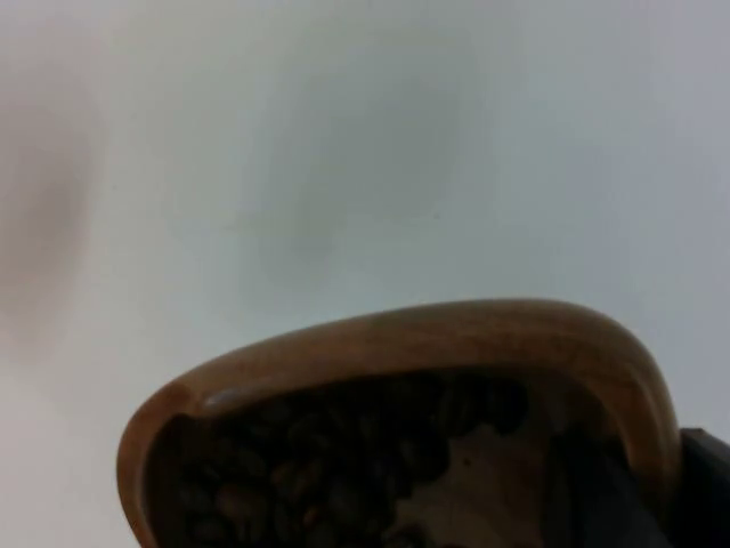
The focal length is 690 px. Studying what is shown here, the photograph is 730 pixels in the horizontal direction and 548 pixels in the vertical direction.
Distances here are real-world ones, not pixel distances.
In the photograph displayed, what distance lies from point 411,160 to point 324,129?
0.047 meters

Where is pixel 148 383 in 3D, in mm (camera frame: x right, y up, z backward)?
(-106, -44, -346)

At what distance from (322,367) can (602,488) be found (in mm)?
46

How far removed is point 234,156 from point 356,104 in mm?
67

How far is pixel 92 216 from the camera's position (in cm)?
35.1

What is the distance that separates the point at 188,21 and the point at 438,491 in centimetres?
30.5

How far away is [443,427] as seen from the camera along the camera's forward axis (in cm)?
12.3

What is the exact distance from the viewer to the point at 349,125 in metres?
0.352

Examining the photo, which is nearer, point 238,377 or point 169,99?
point 238,377

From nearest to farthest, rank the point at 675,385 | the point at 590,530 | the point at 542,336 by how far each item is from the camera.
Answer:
1. the point at 590,530
2. the point at 542,336
3. the point at 675,385

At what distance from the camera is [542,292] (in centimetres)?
34.6

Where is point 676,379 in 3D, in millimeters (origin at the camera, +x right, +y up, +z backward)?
(153, -42, -343)

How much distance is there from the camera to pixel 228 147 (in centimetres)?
35.2

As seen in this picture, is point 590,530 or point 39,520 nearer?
point 590,530

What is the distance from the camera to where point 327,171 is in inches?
13.81

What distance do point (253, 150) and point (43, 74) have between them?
4.45 inches

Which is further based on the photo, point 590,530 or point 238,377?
point 238,377

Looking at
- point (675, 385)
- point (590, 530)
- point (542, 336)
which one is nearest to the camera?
point (590, 530)

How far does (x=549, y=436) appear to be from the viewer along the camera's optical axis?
4.89 inches

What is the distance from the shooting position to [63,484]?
1.130 ft

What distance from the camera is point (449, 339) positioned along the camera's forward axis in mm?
111

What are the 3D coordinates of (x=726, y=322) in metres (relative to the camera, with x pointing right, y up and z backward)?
(0.178, -0.014, -0.344)

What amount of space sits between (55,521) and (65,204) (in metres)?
0.156
